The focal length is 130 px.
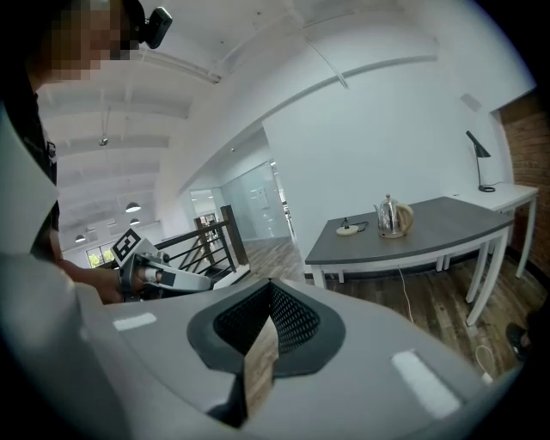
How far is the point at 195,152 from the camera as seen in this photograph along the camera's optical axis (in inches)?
87.83

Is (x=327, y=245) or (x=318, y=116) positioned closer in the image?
(x=327, y=245)

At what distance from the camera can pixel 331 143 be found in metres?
1.11

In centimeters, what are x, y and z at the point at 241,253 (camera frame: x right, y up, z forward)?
(-59.9, -68.1, 229.8)

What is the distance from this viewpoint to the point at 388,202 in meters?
0.55

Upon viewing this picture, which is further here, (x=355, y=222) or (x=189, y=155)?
(x=189, y=155)

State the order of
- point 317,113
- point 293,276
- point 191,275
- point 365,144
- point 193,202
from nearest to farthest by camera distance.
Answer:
1. point 191,275
2. point 365,144
3. point 317,113
4. point 293,276
5. point 193,202

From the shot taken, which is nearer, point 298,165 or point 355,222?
point 355,222

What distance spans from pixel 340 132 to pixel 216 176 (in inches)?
186.57

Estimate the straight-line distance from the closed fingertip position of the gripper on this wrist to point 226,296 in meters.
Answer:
0.04

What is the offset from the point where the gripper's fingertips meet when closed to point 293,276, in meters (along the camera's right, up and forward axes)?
(0.286, -0.805, 1.634)

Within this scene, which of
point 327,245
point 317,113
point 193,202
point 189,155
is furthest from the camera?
point 193,202

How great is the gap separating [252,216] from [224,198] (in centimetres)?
151.3

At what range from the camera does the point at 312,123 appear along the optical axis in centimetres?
114.4

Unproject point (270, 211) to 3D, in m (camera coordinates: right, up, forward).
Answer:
(-0.108, 0.126, 3.969)

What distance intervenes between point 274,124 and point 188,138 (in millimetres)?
2173

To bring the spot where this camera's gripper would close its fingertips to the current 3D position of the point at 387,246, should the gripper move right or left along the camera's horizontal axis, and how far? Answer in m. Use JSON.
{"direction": "right", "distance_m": 0.540}

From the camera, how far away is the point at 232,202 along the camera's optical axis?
15.652 feet

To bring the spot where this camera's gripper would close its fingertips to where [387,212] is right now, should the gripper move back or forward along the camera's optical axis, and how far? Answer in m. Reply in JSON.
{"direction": "forward", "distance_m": 0.450}

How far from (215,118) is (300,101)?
145.9 centimetres

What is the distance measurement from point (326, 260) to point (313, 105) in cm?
146.4

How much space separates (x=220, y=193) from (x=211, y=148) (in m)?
3.18

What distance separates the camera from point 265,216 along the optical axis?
4108 millimetres

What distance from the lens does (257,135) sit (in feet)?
11.12

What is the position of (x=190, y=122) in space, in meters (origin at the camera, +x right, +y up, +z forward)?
(-1.794, 2.013, 2.161)

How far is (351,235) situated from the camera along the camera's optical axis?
0.76 m

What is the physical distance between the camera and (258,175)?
390.6cm
